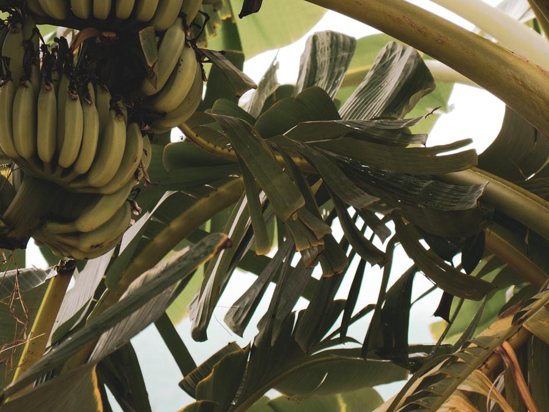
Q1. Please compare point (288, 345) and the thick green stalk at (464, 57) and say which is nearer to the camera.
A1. The thick green stalk at (464, 57).

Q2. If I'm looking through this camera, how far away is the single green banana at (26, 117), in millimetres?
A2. 1597 millimetres.

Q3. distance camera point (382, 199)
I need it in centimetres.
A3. 178.9 centimetres.

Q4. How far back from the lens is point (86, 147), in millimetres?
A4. 1610 millimetres.

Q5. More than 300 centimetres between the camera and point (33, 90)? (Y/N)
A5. N.

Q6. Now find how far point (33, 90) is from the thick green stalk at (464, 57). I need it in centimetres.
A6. 62.6 centimetres.

